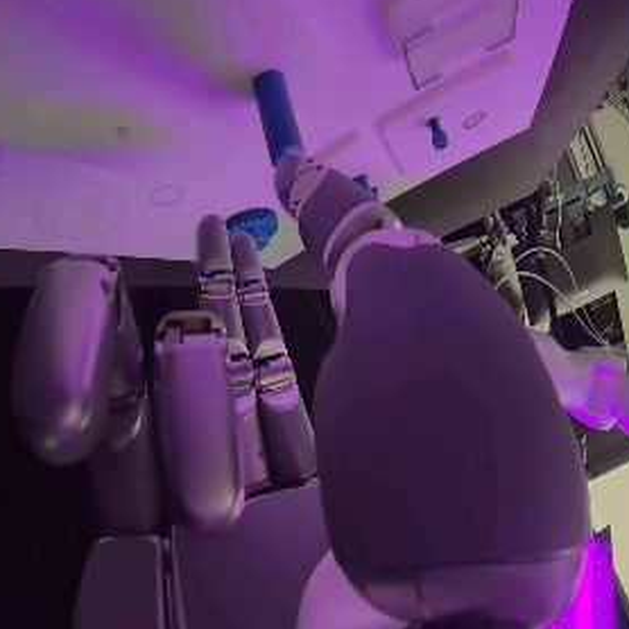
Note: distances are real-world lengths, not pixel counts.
Between pixel (x=186, y=188) and pixel (x=464, y=78), the distance is 209 millimetres.
The picture puts pixel (x=464, y=78) at a depth of 174 millimetres.
Pixel (x=403, y=166) is at a depth of 276 millimetres.
Subtracting the depth of pixel (x=80, y=152) from that of pixel (x=186, y=188) gives 77 millimetres.
From the lens, pixel (x=571, y=186) is about 1126 millimetres away.
Measured point to point, pixel (x=102, y=100) and pixel (x=403, y=166) are 253 millimetres apart.
The extra depth of pixel (x=152, y=197) over pixel (x=102, y=100) is 86 millimetres.
